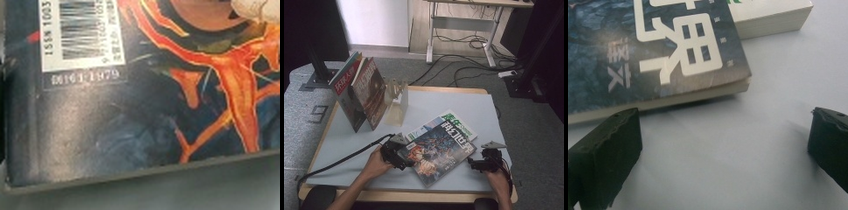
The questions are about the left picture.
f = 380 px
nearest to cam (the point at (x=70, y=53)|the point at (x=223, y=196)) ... the point at (x=70, y=53)
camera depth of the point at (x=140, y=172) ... 78 millimeters
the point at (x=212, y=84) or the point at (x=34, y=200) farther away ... the point at (x=34, y=200)
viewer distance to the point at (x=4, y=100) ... 80 millimeters
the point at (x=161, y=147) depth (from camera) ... 79 millimeters
